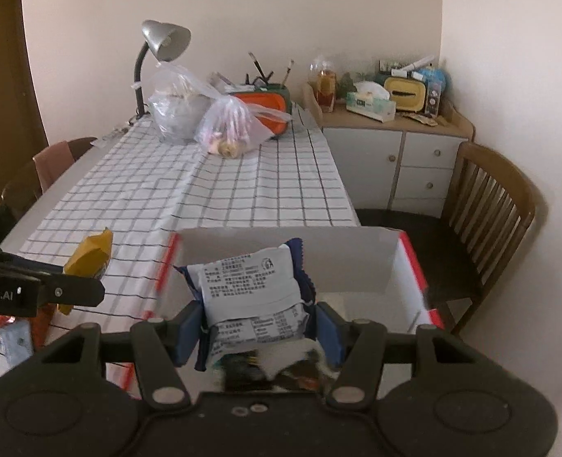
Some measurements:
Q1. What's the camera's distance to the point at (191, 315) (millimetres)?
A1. 116 mm

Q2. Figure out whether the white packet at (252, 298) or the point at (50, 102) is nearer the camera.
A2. the white packet at (252, 298)

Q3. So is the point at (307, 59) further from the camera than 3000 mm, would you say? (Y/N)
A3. N

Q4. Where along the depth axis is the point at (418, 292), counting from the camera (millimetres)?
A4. 290 mm

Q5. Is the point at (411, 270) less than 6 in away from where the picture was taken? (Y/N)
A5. N

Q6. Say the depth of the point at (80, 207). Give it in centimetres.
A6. 59.3 cm

